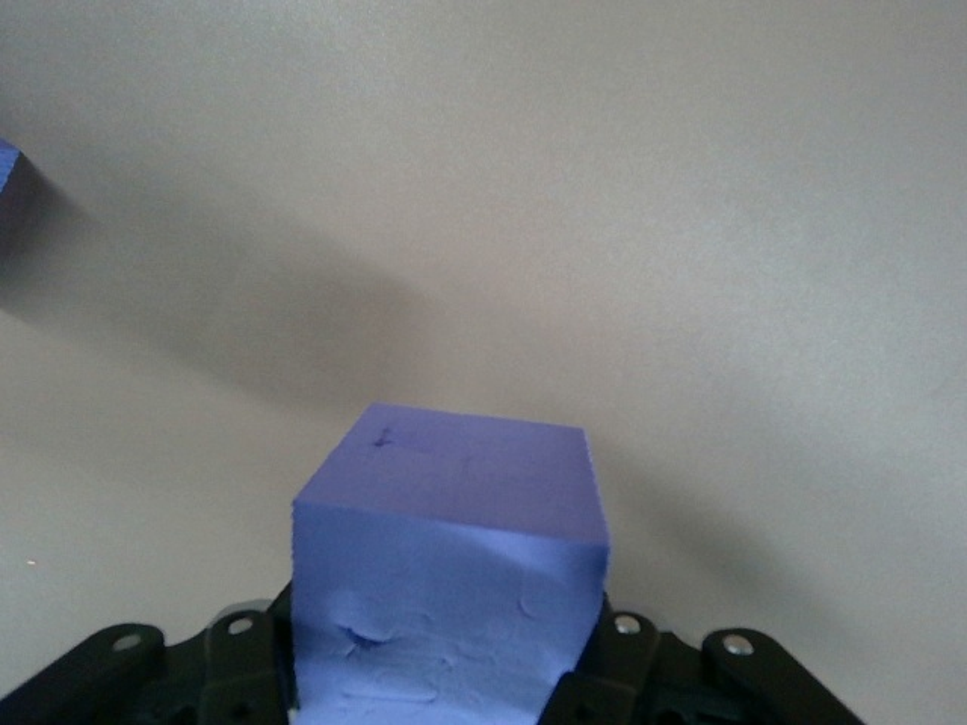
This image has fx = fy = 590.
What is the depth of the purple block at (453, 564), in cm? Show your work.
Physical span ≈ 5.8 cm
Endpoints: (295, 564), (606, 564)
Apparent span = 606 - 295 = 311 px
Depth = focal length * physical span / apparent span = 590 * 5.8 / 311 = 11.0 cm
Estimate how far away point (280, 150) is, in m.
0.239
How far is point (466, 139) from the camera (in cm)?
23.9
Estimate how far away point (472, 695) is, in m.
0.113
